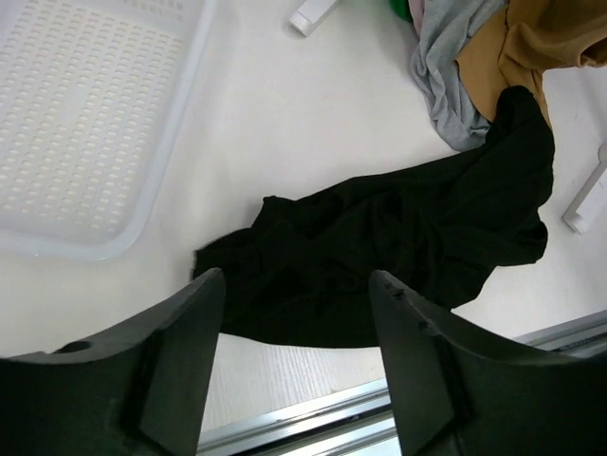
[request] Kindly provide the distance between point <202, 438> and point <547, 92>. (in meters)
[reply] 0.694 meters.
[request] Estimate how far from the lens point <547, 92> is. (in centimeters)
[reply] 59.5 centimeters.
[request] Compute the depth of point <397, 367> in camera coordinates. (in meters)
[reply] 0.112 meters.
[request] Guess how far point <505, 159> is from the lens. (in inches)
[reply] 18.4 inches.
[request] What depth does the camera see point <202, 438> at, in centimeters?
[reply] 34.5 centimeters.
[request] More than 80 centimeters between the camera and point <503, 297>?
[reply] No.
